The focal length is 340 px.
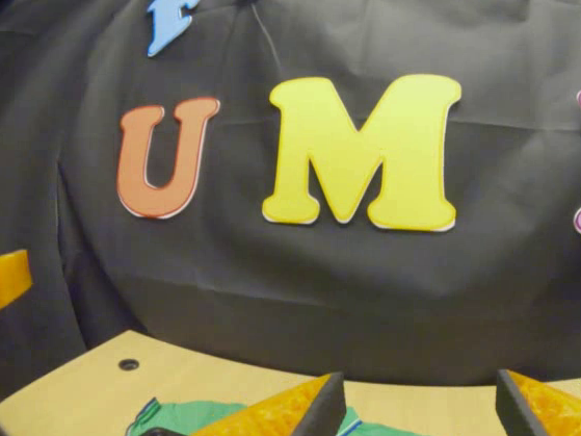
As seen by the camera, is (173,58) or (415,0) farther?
(173,58)

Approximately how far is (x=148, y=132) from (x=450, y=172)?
676mm

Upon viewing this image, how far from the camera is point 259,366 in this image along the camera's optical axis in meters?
0.669

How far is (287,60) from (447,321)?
25.19 inches

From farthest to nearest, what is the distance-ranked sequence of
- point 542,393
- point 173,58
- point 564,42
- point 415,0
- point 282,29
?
point 173,58, point 282,29, point 415,0, point 564,42, point 542,393

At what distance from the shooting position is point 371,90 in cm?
54.4

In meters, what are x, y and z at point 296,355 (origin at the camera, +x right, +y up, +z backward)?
(-0.005, -0.309, -0.629)

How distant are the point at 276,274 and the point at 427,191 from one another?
321 mm

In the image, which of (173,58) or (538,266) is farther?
(173,58)

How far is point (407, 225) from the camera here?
521 mm

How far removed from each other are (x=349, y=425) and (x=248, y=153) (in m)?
0.569

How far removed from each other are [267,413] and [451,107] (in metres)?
0.554

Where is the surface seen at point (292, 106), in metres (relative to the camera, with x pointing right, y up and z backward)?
(-0.009, 0.234, -0.602)

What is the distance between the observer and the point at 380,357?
561 mm

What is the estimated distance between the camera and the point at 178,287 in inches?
27.98

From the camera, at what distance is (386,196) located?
0.535m

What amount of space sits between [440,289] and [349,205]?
22.4 cm

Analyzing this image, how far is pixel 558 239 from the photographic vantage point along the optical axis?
41.3 centimetres

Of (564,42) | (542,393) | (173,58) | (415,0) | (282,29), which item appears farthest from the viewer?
(173,58)

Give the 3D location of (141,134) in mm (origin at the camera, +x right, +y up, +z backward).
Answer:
(-385, 222, -738)

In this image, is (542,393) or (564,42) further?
(564,42)

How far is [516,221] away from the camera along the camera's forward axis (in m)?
0.444

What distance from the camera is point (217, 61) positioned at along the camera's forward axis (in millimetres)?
664
